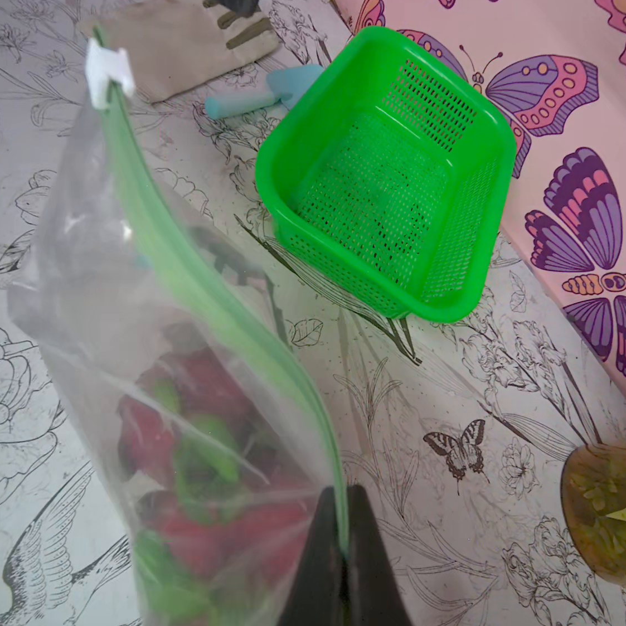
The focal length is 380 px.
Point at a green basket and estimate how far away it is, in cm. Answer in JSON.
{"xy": [386, 163], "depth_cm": 56.3}
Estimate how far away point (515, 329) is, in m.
0.538
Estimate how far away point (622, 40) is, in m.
0.443
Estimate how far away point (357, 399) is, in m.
0.407
